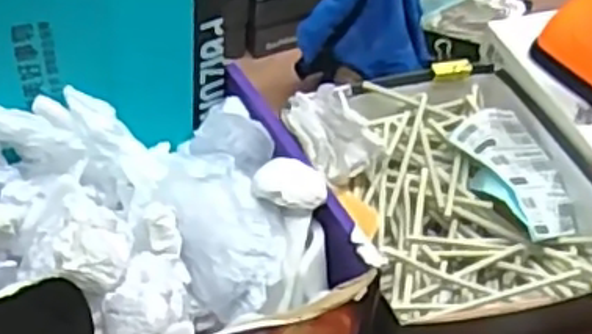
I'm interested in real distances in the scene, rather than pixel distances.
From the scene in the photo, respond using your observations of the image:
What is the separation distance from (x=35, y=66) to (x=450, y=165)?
42.8 cm

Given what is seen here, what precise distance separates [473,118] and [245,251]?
0.32 metres

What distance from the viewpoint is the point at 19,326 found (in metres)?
0.65

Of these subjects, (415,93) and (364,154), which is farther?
(415,93)

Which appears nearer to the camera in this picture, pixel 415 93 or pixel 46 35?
pixel 46 35

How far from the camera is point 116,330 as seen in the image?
66.4 cm

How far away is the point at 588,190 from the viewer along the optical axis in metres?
0.92

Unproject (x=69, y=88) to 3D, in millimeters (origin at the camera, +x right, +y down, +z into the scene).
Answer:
(-206, -72, 792)

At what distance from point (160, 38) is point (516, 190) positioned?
0.37m

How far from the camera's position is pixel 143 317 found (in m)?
0.65

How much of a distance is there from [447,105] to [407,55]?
0.236ft

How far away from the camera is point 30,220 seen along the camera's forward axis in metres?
0.76

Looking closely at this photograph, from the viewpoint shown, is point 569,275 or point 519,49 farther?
point 519,49

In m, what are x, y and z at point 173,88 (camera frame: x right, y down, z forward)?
(-0.120, -0.076, 0.857)

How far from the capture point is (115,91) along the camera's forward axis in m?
0.82

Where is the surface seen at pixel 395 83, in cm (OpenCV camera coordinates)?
(10.6, -8.9, 99.6)

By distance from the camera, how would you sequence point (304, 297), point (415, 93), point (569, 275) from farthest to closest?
point (415, 93) > point (569, 275) > point (304, 297)

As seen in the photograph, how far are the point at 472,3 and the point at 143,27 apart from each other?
44.4cm

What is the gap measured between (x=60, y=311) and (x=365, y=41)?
18.80 inches

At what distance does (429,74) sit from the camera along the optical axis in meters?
1.00

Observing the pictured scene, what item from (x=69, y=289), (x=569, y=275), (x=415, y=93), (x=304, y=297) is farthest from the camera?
(x=415, y=93)

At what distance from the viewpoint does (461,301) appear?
2.868 ft

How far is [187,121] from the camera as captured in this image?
88.6 centimetres
